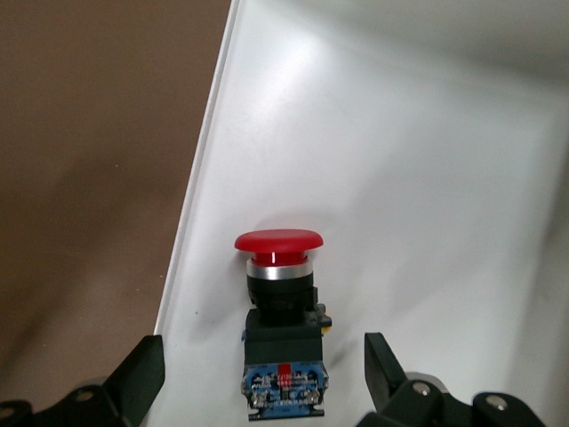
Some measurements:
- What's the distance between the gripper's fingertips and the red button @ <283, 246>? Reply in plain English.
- I estimate 48mm.
